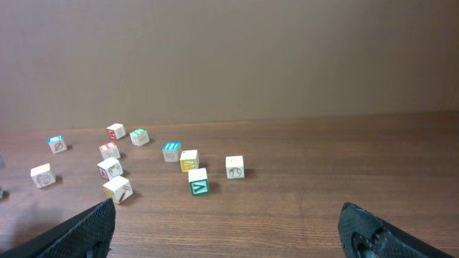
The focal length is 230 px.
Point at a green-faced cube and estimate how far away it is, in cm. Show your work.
Pixel: (198, 180)
Edges: (196, 169), (200, 194)
Size in pixels = sqrt((200 - 196)**2 + (194 - 169)**2) = 25 px
Actual size ~ 4.1 cm
Distance from the camera = focal length * actual size / size in pixels = 230 * 4.1 / 25 = 37.7 cm
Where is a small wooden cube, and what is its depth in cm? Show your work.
Pixel: (117, 187)
Edges: (107, 196), (129, 183)
Size in pixels = sqrt((129 - 107)**2 + (196 - 183)**2) = 26 px
Actual size ~ 4.1 cm
Distance from the camera = focal length * actual size / size in pixels = 230 * 4.1 / 26 = 36.3 cm
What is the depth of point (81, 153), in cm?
54.5
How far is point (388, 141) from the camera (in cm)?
46.5
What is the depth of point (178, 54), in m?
0.568
